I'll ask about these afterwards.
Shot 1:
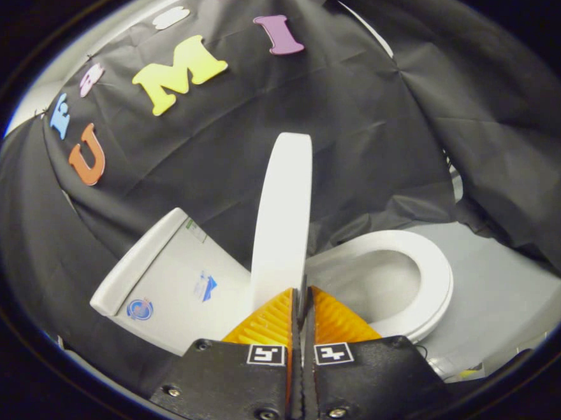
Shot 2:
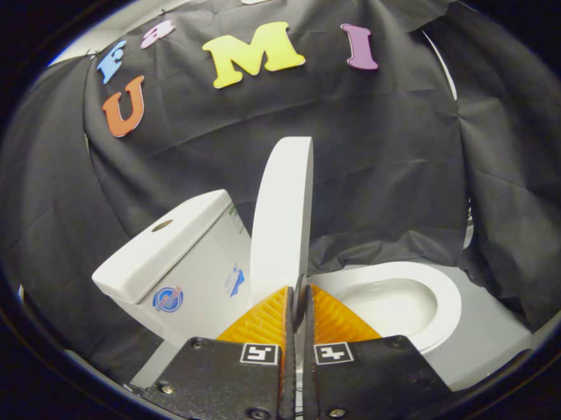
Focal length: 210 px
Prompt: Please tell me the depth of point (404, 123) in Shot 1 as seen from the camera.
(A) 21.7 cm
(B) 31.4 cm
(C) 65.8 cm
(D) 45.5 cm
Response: (C)

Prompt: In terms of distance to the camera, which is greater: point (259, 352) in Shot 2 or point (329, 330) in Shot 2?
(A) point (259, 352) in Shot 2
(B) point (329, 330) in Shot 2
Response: (B)

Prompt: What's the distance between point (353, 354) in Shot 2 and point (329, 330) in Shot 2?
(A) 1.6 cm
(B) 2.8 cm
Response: (B)

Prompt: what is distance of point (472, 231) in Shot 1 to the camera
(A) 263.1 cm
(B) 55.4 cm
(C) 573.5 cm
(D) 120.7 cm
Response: (B)

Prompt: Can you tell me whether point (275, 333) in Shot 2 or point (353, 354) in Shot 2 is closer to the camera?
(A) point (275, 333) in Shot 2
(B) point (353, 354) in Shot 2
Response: (B)

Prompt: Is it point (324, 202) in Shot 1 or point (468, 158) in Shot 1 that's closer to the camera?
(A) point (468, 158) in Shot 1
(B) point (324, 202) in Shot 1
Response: (A)

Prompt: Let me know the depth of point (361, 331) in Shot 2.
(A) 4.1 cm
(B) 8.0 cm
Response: (B)

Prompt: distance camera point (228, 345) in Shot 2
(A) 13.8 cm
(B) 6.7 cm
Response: (B)

